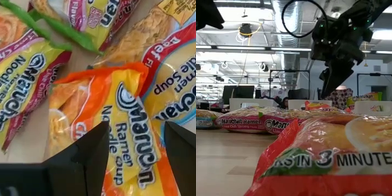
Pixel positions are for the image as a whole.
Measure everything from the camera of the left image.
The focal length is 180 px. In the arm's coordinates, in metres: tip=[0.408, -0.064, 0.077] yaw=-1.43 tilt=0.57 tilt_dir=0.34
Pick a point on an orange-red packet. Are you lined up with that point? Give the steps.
Orange-red packet: pixel (124, 125)
Spot straight below the gripper: (137, 131)
Offset right in the image ≈ -0.010 m
Offset up in the image ≈ 0.005 m
Image right, in the arm's axes = (cos(yaw), sin(yaw)) = (cos(-1.43), sin(-1.43)) = (0.140, -0.990)
Image up, in the arm's axes = (-sin(yaw), cos(yaw)) = (0.990, 0.140)
Move = offset right × image right + offset up × image up = -0.010 × (0.140, -0.990) + 0.005 × (0.990, 0.140) = (0.004, 0.011) m
New position = tip + move = (0.408, -0.064) + (0.004, 0.011) = (0.412, -0.053) m
Length of the move = √(0.004² + 0.011²) = 0.012 m
Lined up (within 0.02 m)? 0.012 < 0.02, so yes
